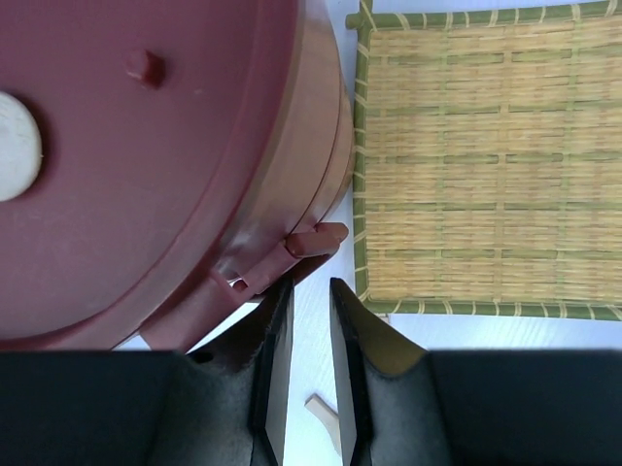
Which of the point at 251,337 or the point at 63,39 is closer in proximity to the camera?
the point at 251,337

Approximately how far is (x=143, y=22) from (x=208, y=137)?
4.0 cm

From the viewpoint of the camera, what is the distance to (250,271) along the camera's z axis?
0.117 m

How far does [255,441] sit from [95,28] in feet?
0.388

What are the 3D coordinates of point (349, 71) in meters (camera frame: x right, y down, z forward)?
(0.025, -0.122, 0.278)

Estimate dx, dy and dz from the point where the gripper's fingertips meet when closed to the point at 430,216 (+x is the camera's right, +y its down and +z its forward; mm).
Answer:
(86, -35, 131)

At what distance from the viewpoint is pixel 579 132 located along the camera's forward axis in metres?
0.257

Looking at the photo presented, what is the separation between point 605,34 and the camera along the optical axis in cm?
24.2

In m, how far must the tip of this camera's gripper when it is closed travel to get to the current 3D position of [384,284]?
0.146

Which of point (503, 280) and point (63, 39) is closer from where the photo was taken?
point (63, 39)

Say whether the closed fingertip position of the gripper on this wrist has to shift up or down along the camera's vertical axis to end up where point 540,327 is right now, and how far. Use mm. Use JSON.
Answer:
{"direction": "down", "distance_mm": 48}

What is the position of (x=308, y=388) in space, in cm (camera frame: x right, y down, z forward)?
(-0.5, 12.5, 31.3)

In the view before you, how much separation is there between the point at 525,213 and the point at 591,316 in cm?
8.7

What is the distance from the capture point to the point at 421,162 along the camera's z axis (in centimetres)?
27.6

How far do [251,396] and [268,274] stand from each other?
0.059 meters

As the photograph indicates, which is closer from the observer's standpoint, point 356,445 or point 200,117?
point 356,445

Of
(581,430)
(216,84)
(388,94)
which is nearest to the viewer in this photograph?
(581,430)

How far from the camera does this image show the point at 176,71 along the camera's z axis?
101mm

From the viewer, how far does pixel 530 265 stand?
10.74 inches

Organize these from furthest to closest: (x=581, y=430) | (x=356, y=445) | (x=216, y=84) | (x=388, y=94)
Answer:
1. (x=388, y=94)
2. (x=216, y=84)
3. (x=356, y=445)
4. (x=581, y=430)

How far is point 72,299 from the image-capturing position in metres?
0.111

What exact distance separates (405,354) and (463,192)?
225 mm

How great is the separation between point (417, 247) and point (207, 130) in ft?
0.704

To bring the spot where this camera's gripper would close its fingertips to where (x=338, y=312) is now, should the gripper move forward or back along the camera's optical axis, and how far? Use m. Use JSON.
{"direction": "back", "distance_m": 0.035}

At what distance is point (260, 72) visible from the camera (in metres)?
0.087

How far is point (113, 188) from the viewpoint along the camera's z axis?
0.354 feet

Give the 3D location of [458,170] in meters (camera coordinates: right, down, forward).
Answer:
(0.103, -0.048, 0.274)
